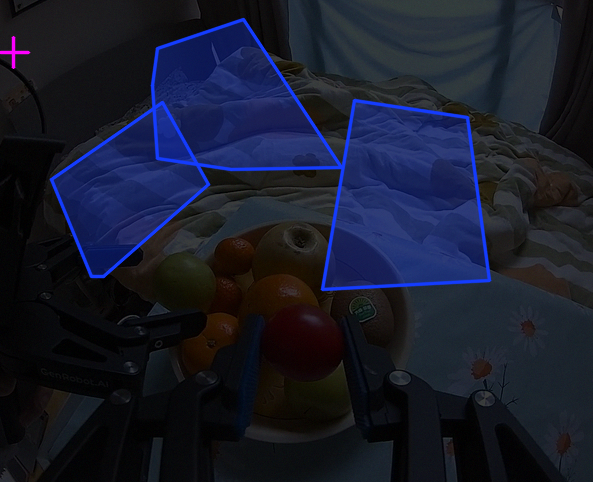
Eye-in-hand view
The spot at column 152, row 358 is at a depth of 23.2 cm.
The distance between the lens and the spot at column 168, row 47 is 104.5 cm.
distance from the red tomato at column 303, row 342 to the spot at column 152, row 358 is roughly 20.4 cm
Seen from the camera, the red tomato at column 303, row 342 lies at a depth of 10.1 cm.
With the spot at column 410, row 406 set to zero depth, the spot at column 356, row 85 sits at 98.6 cm.
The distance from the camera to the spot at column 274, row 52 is 120.2 cm.
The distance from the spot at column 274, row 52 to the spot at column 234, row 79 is 47.8 cm.
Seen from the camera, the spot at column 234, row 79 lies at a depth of 89.9 cm.
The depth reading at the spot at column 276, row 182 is 68.0 cm.
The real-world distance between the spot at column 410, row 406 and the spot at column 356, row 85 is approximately 121.8 cm.
